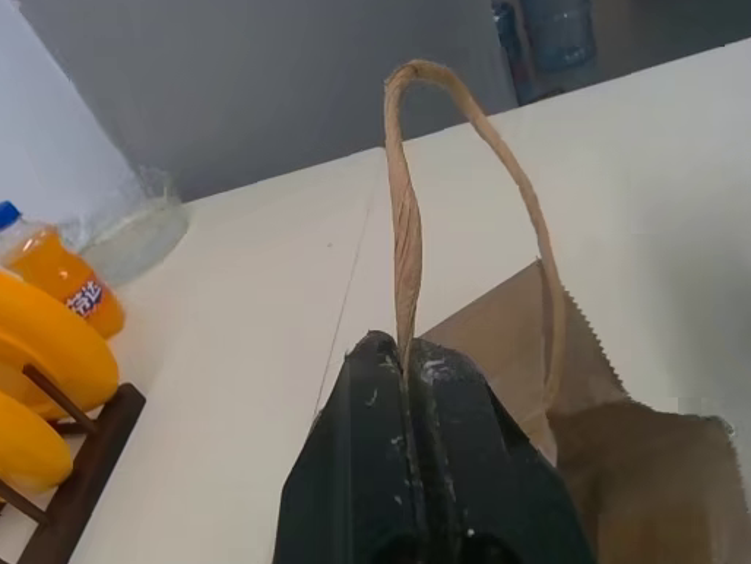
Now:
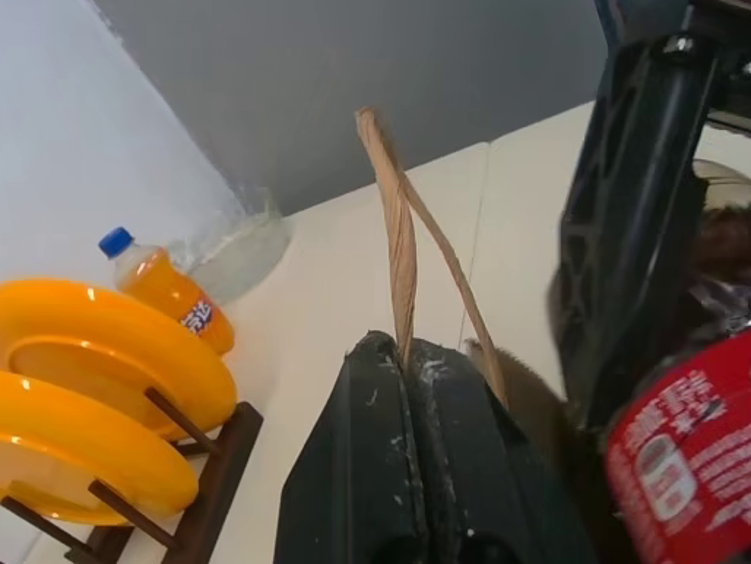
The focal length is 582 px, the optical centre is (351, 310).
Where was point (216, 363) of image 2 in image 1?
[101, 345]
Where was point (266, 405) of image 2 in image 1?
[150, 387]
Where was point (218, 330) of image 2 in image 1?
[107, 312]
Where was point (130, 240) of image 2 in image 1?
[18, 215]
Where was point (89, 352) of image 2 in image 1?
out of view
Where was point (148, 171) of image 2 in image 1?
[42, 144]
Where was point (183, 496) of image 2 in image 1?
[57, 472]
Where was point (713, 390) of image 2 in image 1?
moved
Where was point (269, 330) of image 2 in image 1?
[159, 315]
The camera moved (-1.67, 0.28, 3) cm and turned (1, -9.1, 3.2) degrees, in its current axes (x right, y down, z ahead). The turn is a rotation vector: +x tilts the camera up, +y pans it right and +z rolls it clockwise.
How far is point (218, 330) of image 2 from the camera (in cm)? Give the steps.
In image 1: (107, 312)
Lens distortion: small
Without the rotation = (107, 312) rotated by (-1, 9.1, -3.2) degrees = (210, 332)
Parallax in x = 210 - 218 = -8 px, too small to triangulate
Estimated depth ~ 54.9 cm
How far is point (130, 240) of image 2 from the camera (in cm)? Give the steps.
In image 1: (18, 215)
Lens distortion: small
Without the rotation = (18, 215) rotated by (-1, 9.1, -3.2) degrees = (128, 247)
Parallax in y = 247 - 240 = 7 px, too small to triangulate
Estimated depth ~ 50.7 cm
